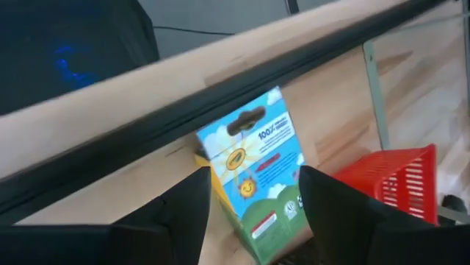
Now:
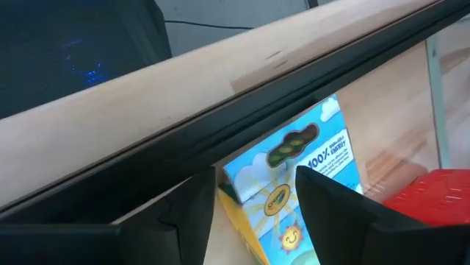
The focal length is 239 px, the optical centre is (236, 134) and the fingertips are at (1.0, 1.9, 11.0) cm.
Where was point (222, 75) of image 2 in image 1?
[197, 74]
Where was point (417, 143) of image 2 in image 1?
[360, 129]
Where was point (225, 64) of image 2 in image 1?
[199, 66]
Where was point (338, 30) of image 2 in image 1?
[288, 40]
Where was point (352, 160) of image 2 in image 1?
[293, 134]
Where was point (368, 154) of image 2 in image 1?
[317, 136]
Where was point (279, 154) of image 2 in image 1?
[236, 127]
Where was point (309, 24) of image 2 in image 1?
[266, 36]
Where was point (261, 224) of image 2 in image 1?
[224, 175]
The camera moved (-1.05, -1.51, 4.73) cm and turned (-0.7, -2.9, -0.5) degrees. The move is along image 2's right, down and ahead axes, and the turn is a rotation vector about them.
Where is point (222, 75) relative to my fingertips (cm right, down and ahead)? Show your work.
In image 1: (197, 74)
Lens distortion: small, but the point shifts too little to triangulate reliably
Depth ≈ 11.2 cm
Right of the camera = (x − centre x) × depth ÷ focal length = (222 − 236) × 11.2 ÷ 239 = -0.7 cm
Down from the camera = (y − centre y) × depth ÷ focal length = (75 − 134) × 11.2 ÷ 239 = -2.8 cm
From the fingertips = (right, down, depth) − fingertips = (-0.7, -2.8, 11.2) − (1.0, 1.9, 11.0) = (-1.7, -4.7, 0.2) cm
Between the fingers? no
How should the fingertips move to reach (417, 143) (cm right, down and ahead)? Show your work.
In image 1: (360, 129)
Lens distortion: small
Corrected for the turn = (360, 129) rotated by (0.7, 2.9, 0.5) degrees = (376, 127)
Parallax in x = 376 − 417 = -41 px
Pixels from centre = 376 − 236 = 140 px
Depth = (focal length × move right − pixels from centre × move ahead) ÷ parallax = (239 × (-1.05) − 140 × 4.73) ÷ (-41) = (-250.95 − 662.2) ÷ (-41) = -913.15 ÷ (-41) = 22.3 cm
Right of the camera ≈ 17.1 cm
Down from the camera ≈ 0.8 cm
From the fingertips = (right, down, depth) − fingertips = (17.1, 0.8, 22.3) − (1.0, 1.9, 11.0) = (16.1, -1.1, 11.3) cm
Between the fingers? no
